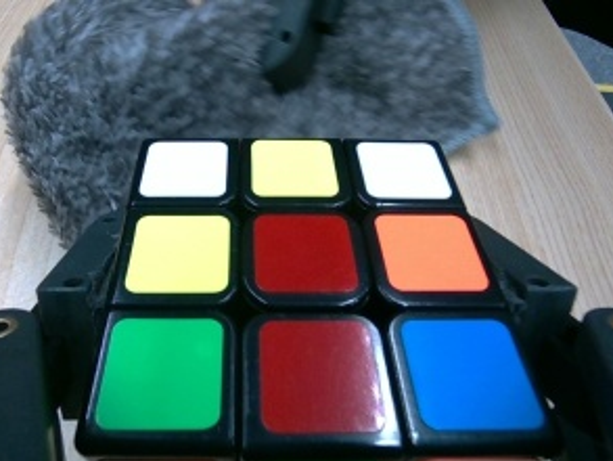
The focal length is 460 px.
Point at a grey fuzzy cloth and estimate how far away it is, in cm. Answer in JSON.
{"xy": [132, 70], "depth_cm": 11.2}
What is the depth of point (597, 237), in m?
0.149
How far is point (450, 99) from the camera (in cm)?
15.7
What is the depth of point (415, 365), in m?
0.054
